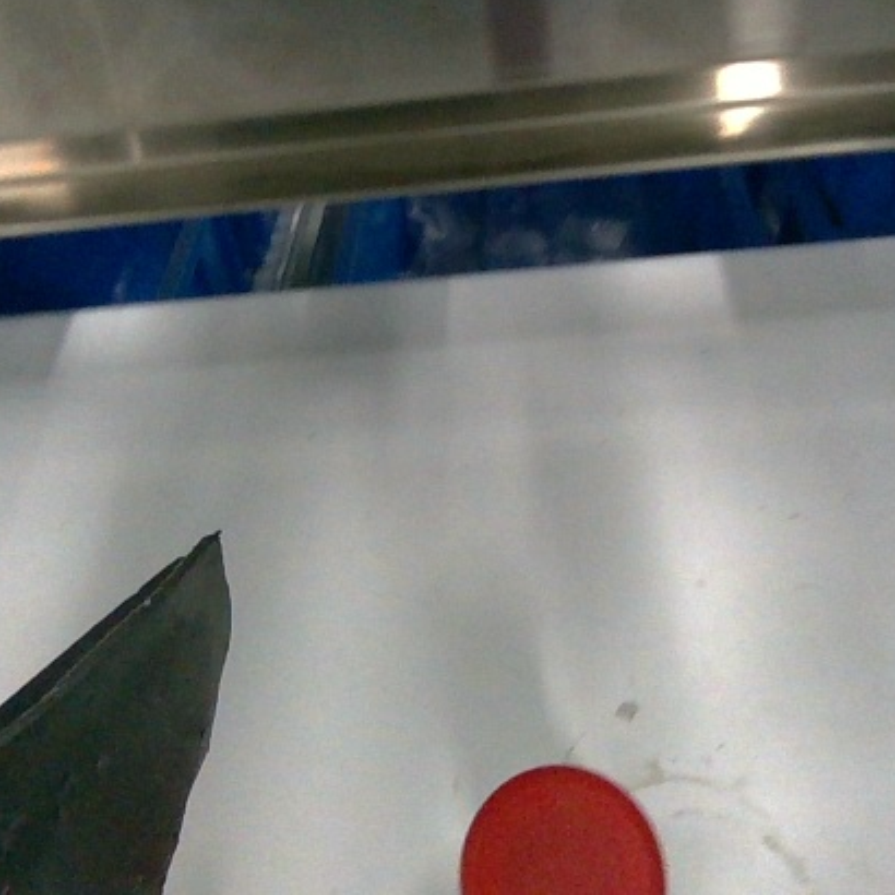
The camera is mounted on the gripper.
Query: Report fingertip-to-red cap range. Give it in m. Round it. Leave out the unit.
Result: 0.09
